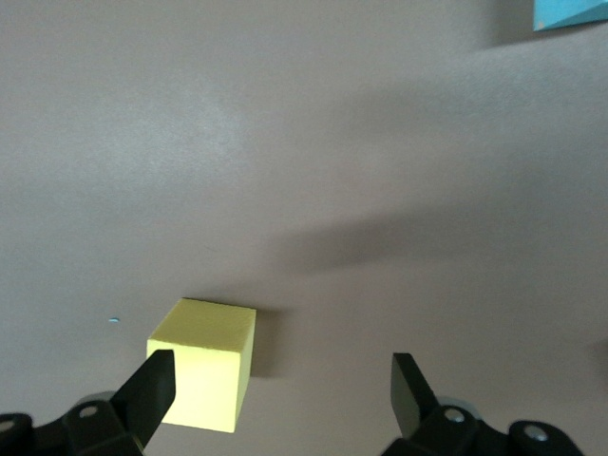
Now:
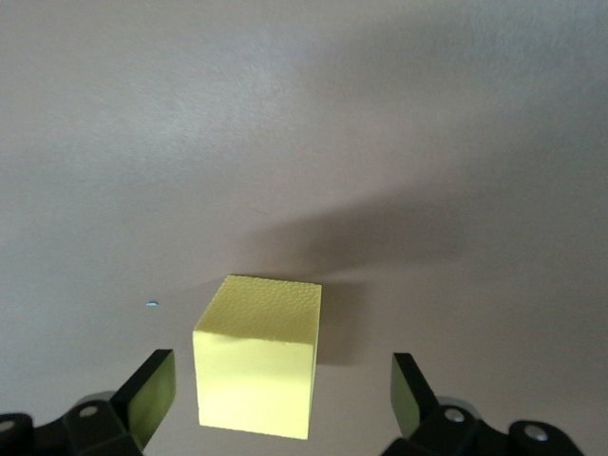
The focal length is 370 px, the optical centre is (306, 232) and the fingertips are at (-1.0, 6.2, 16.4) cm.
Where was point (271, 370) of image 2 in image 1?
[207, 373]
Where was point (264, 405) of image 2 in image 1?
[200, 402]
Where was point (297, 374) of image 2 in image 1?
[228, 377]
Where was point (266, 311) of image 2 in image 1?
[208, 327]
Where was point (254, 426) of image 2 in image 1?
[190, 420]
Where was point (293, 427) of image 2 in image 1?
[222, 423]
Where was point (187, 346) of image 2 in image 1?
[141, 357]
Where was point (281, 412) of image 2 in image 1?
[213, 409]
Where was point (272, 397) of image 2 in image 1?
[207, 396]
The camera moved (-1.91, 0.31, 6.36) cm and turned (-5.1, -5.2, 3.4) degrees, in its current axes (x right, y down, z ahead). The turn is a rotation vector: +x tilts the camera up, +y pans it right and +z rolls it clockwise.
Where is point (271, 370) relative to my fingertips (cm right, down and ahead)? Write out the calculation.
In image 1: (207, 373)
Lens distortion: small
With the camera's turn undone = (207, 373) rotated by (5.1, 5.2, -3.4) degrees = (252, 339)
Shift in y = 339 - 370 = -31 px
Pixels from centre = 339 - 232 = 107 px
Depth = (focal length * move down - pixels from centre * move ahead) / shift = (370 * 0.31 - 107 * 6.36) / (-31) = (114.7 - 680.52) / (-31) = -565.82 / (-31) = 18.3 cm
Right of the camera = (x - centre x) * depth / focal length = (271 - 306) * 18.3 / 370 = -1.7 cm
Down from the camera = (y - centre y) * depth / focal length = (370 - 232) * 18.3 / 370 = 6.8 cm
From the fingertips = (right, down, depth) - fingertips = (-1.7, 6.8, 18.3) - (-1.0, 6.2, 16.4) = (-0.7, 0.6, 1.9) cm
Between the fingers? no
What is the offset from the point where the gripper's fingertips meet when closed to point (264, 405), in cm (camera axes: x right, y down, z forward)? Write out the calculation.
In image 1: (200, 402)
Lens distortion: small
With the camera's turn undone = (200, 402) rotated by (5.1, 5.2, -3.4) degrees = (247, 365)
Shift in y = 365 - 405 = -40 px
Pixels from centre = 365 - 232 = 133 px
Depth = (focal length * move down - pixels from centre * move ahead) / shift = (370 * 0.31 - 133 * 6.36) / (-40) = (114.7 - 845.88) / (-40) = -731.18 / (-40) = 18.3 cm
Right of the camera = (x - centre x) * depth / focal length = (264 - 306) * 18.3 / 370 = -2.1 cm
Down from the camera = (y - centre y) * depth / focal length = (405 - 232) * 18.3 / 370 = 8.6 cm
From the fingertips = (right, down, depth) - fingertips = (-2.1, 8.6, 18.3) - (-1.0, 6.2, 16.4) = (-1.1, 2.4, 1.9) cm
Between the fingers? no
